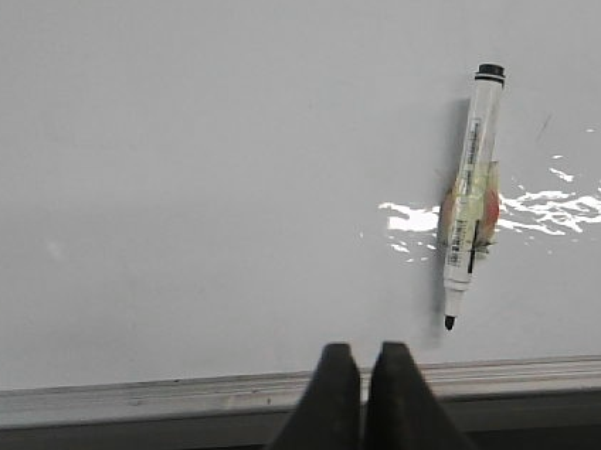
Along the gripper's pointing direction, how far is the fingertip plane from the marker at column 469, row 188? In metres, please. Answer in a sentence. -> Measured along the approach axis, the fingertips are short of the marker at column 469, row 188 by 0.23 m.
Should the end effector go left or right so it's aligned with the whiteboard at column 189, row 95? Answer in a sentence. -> In this image, the whiteboard at column 189, row 95 sits on the gripper's left.
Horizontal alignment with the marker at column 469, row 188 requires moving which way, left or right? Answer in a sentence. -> Relative to my fingers, the marker at column 469, row 188 is on my right.
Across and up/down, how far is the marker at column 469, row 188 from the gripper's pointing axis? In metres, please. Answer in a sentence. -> To center the marker at column 469, row 188 on the tool axis, the gripper moves 0.06 m right and 0.05 m down.
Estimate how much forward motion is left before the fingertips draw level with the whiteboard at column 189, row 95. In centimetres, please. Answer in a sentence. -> The along-axis distance from the fingertips to the whiteboard at column 189, row 95 works out to 27 cm.
